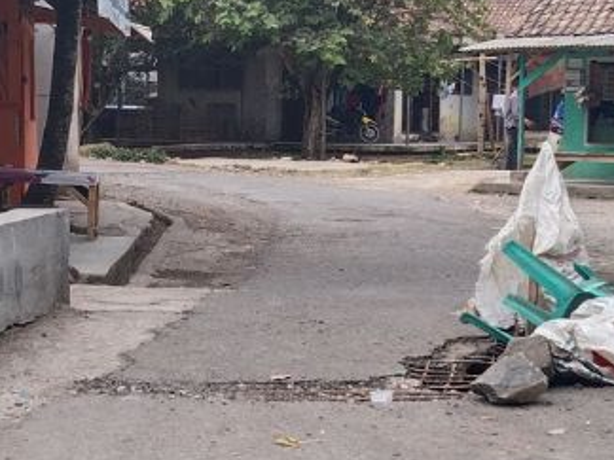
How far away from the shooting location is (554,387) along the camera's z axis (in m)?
7.06

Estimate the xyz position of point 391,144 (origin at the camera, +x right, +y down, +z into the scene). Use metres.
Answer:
(2.18, -2.20, 33.64)

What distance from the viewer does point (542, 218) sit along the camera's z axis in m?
8.25

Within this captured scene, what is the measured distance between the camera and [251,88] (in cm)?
3371

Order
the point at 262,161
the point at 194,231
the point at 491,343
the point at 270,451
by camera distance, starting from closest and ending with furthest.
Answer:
the point at 270,451 → the point at 491,343 → the point at 194,231 → the point at 262,161

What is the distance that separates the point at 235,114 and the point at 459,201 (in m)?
14.0

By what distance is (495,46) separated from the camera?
77.6 ft

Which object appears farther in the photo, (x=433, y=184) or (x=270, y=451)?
(x=433, y=184)

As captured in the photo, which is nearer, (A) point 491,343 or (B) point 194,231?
(A) point 491,343

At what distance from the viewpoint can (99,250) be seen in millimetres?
12529

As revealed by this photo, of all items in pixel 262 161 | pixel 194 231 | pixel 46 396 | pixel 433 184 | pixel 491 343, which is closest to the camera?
pixel 46 396

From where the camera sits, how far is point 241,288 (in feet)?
36.1

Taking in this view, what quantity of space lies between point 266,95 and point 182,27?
3.34 m

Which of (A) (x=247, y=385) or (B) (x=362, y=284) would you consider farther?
(B) (x=362, y=284)

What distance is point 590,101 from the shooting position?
23.4m

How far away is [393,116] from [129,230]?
21.4 m

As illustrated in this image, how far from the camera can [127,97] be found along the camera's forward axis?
34009 millimetres

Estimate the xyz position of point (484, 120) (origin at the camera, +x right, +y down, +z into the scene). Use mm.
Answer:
(4512, -2799, 33055)

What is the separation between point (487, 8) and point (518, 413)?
25.5 metres

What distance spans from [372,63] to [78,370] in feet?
69.2

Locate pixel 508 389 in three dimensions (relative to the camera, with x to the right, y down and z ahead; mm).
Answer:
(1023, 807, 6550)

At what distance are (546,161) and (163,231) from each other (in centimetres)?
799

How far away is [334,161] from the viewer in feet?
97.2
